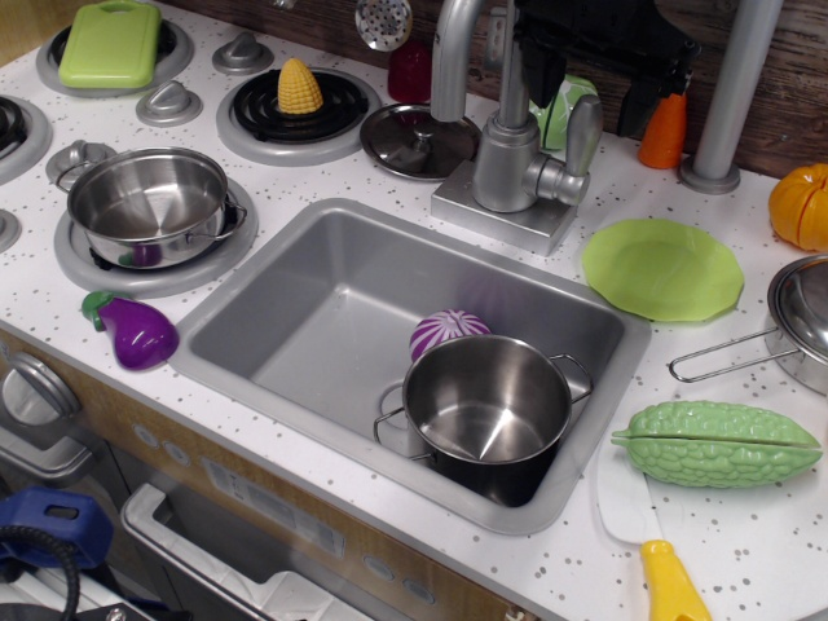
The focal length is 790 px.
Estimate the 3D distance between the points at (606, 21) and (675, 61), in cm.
4.9
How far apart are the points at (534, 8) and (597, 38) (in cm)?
4.0
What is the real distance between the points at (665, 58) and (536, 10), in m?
0.07
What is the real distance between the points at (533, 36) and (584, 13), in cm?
4.0
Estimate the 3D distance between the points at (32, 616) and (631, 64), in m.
0.38
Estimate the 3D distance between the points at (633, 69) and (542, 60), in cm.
5.0
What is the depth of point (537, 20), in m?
0.44
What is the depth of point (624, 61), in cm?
42.6
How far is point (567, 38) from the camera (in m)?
0.44
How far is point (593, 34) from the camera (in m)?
0.41
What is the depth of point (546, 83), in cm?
46.6
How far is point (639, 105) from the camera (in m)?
0.43
